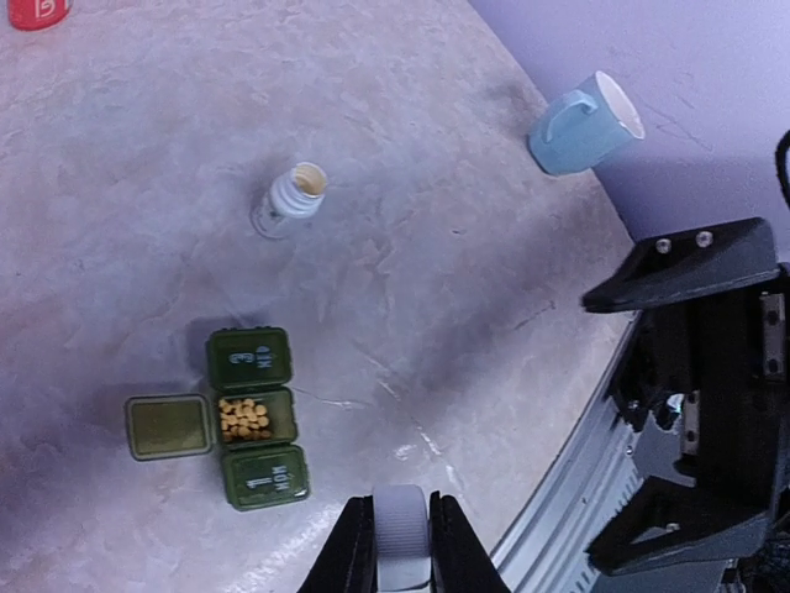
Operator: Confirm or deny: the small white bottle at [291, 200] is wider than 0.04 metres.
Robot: No
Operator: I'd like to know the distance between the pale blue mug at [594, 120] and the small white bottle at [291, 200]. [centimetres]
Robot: roughly 30 centimetres
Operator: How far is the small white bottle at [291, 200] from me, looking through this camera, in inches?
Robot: Approximately 9 inches.
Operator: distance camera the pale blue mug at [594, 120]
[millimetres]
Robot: The depth is 361 millimetres.
